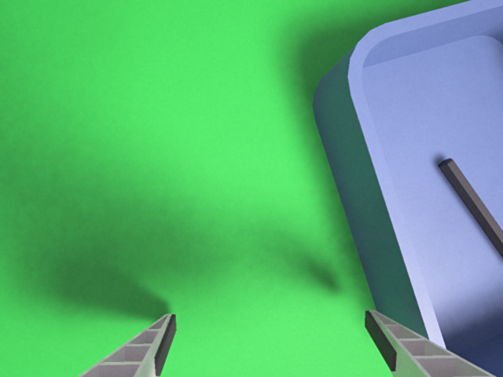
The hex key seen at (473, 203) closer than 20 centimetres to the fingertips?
yep

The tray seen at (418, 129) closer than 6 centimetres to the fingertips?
nope

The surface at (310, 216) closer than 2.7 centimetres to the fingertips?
nope

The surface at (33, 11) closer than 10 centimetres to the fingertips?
nope

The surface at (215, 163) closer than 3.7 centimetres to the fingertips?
nope

